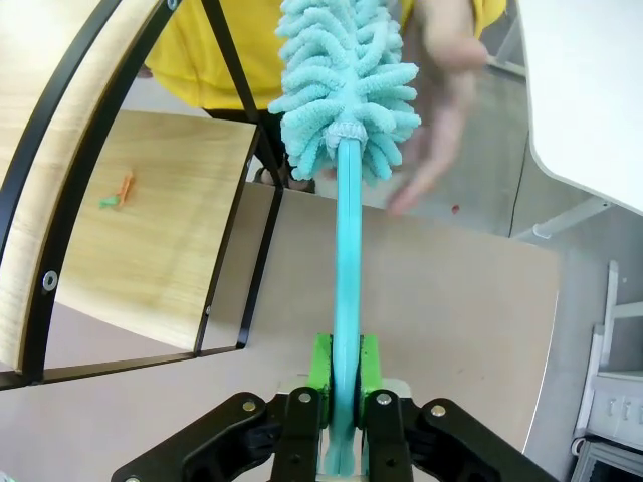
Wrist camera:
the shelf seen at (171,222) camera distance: 0.283 m
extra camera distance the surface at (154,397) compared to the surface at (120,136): 0.107 m
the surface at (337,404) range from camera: 0.123 m
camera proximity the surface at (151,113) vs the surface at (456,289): the surface at (151,113)
